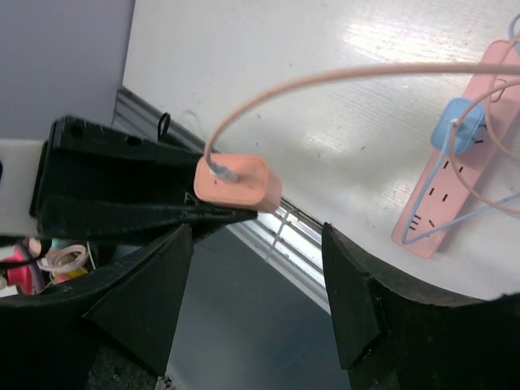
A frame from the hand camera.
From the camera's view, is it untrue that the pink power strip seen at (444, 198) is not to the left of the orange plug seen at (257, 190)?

no

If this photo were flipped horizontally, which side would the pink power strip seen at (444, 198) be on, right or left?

left

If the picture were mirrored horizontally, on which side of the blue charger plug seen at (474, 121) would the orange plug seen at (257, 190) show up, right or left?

right

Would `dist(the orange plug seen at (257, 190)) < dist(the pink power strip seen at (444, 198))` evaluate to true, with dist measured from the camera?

yes

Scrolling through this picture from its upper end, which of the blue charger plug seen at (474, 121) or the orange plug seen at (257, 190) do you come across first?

the blue charger plug

